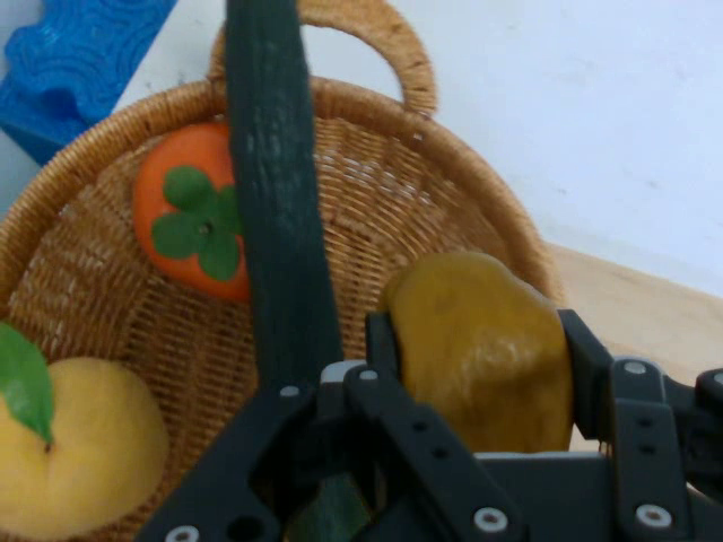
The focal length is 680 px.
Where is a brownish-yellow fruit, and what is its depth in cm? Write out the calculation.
Pixel: (487, 351)
Edge pixels: (402, 361), (567, 346)
Apparent size = sqrt((567 - 402)^2 + (361 - 346)^2) = 166 px
Actual size: about 4.0 cm
Depth = focal length * actual size / apparent size = 680 * 4.0 / 166 = 16.4 cm
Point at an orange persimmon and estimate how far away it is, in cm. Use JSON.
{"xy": [185, 220], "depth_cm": 30.8}
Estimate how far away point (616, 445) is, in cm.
11.0
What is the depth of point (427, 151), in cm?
35.0
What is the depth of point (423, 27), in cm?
42.0
